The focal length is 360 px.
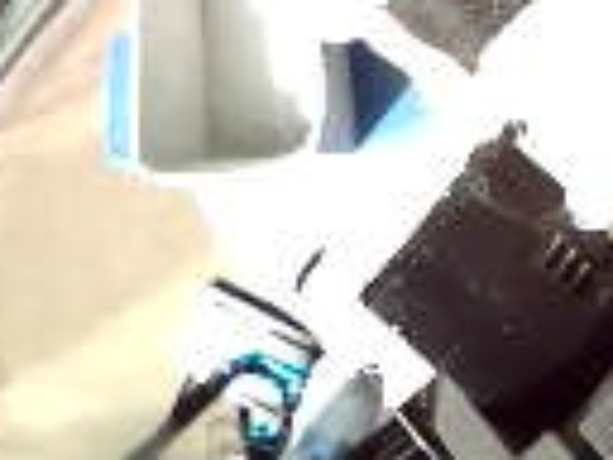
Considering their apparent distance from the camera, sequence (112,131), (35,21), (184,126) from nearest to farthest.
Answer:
1. (184,126)
2. (112,131)
3. (35,21)

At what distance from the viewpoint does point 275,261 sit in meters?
0.528

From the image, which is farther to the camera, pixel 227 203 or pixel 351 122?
pixel 227 203

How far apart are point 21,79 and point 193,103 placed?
2219 mm

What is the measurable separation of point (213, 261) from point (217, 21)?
1.119 metres

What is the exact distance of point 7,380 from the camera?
2.368 meters

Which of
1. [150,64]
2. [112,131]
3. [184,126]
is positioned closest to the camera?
[150,64]

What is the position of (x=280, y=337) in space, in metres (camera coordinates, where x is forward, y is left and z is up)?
(0.592, 0.037, -0.171)

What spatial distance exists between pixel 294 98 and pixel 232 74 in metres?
0.109

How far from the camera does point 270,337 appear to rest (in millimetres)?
595

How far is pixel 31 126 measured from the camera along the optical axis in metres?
1.834

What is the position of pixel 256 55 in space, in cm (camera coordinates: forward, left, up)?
(47.6, 6.7, 24.6)

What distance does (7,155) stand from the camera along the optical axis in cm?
197.6

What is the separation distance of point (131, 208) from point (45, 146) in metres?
0.843

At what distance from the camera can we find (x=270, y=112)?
0.485 m

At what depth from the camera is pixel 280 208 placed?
51.2 centimetres

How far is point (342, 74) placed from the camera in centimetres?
38.2

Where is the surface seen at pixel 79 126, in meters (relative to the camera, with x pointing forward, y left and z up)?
(1.665, 1.219, 0.495)

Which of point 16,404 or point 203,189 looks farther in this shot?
point 16,404

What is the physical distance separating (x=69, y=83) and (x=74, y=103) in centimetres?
13.8

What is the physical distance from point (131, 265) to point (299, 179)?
1.427 meters

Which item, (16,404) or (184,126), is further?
(16,404)

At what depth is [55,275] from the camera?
1887mm
